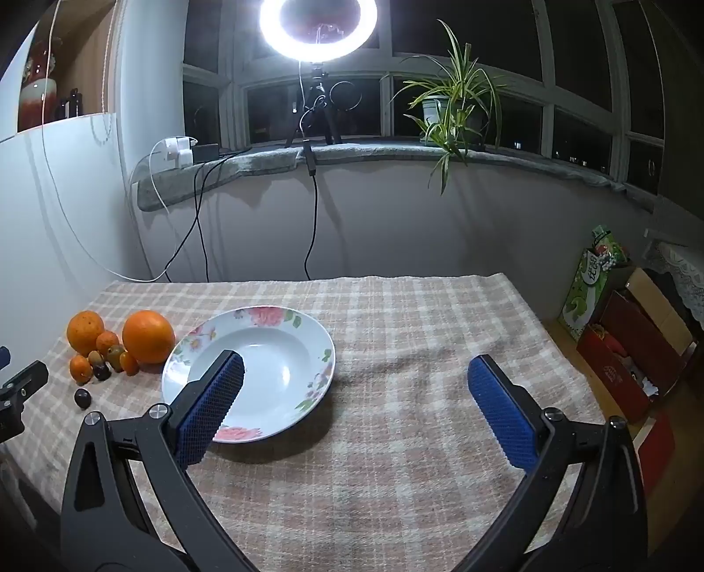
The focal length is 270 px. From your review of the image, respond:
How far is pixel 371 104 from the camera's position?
1063 mm

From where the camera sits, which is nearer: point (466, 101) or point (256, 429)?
point (256, 429)

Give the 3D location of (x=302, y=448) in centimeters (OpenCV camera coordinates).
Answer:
(-4.2, 13.9, 18.8)

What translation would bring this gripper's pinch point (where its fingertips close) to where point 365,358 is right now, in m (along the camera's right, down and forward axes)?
(0.011, 0.049, 0.150)

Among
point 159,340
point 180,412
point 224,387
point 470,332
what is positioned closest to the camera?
point 180,412

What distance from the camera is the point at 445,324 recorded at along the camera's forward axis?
12.69 inches

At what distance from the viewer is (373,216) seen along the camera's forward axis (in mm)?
530

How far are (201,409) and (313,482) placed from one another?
5.71 inches

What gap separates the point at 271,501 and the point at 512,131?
5.130ft

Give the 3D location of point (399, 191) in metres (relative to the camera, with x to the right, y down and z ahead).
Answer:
(0.088, -0.169, 0.503)

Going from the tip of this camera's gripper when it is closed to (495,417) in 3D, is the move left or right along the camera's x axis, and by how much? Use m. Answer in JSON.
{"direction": "right", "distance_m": 0.051}

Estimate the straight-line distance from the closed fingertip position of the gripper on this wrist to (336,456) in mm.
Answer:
118

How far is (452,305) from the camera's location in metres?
0.358

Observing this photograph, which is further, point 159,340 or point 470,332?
point 470,332

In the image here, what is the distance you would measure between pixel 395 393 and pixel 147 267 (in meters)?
0.712

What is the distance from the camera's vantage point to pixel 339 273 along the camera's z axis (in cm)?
59.4

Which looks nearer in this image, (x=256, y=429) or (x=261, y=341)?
(x=256, y=429)

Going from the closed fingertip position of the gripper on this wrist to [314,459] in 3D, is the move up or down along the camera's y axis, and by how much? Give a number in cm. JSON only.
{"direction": "down", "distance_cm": 10.7}

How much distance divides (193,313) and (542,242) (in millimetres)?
739

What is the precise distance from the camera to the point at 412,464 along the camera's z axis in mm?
171

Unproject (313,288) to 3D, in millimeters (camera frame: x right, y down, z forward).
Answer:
(-60, 16, 404)

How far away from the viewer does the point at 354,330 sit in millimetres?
322

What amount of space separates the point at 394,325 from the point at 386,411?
126 mm

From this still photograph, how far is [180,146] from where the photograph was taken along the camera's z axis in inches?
18.00

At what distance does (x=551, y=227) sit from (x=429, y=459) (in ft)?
1.994

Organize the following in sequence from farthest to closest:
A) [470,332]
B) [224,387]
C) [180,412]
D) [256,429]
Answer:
[470,332] → [256,429] → [224,387] → [180,412]

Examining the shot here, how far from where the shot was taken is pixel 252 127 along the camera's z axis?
111.4 centimetres
